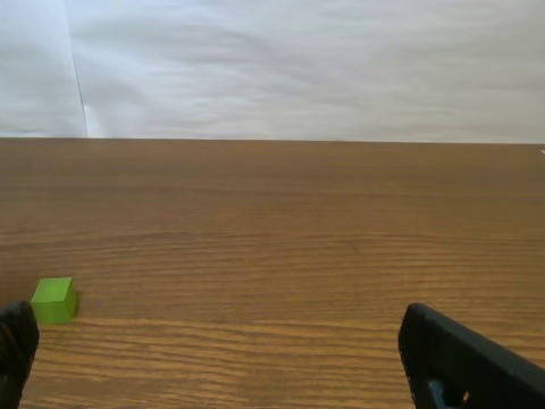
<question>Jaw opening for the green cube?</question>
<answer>About 3.5 cm, judging by the image.</answer>
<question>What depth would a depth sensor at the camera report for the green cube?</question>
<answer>The green cube sits about 29.4 cm away.</answer>
